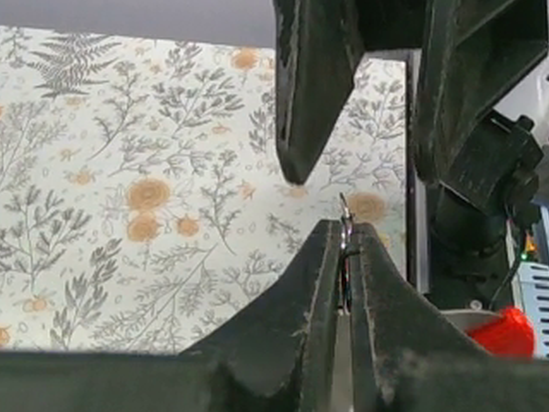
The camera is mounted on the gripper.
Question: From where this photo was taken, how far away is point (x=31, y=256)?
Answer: Roughly 0.598 metres from the viewpoint.

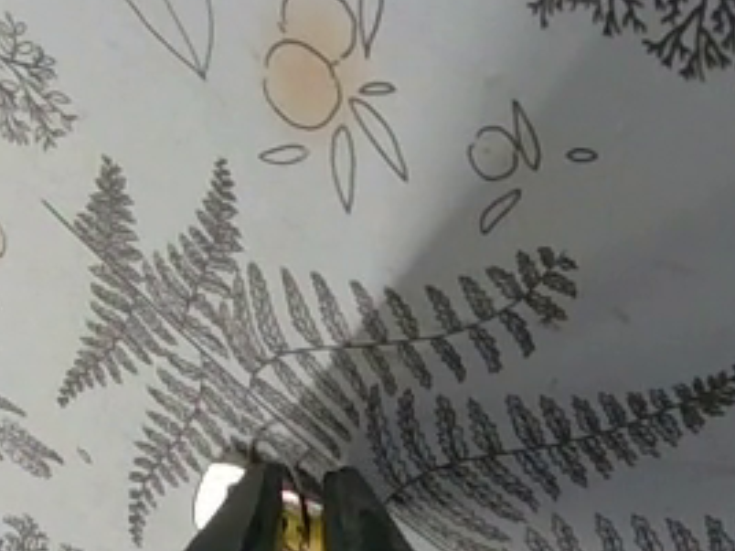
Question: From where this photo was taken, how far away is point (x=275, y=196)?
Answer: Roughly 0.135 metres from the viewpoint.

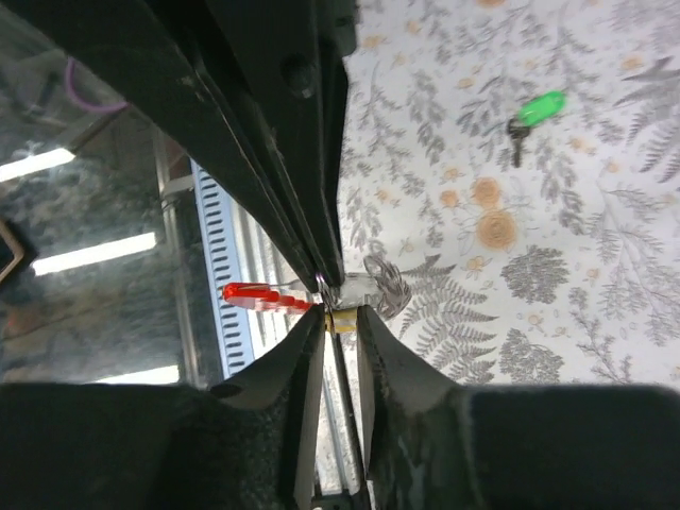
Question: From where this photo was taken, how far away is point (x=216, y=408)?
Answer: Roughly 0.035 metres from the viewpoint.

